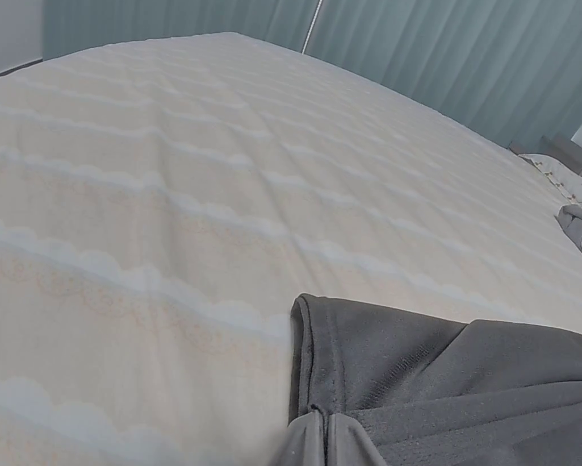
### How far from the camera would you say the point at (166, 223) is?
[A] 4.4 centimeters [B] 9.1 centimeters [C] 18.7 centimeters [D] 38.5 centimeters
C

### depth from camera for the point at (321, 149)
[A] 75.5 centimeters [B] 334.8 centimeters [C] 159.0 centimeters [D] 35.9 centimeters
D

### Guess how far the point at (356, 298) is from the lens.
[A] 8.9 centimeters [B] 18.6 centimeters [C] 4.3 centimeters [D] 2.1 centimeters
B

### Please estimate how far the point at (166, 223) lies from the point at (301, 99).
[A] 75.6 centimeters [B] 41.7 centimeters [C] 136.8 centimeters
B

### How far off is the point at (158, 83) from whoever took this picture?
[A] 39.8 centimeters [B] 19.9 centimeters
A

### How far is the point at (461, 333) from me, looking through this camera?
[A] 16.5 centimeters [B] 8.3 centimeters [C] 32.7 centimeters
A

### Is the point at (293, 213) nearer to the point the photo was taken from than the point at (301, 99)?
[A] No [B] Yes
B

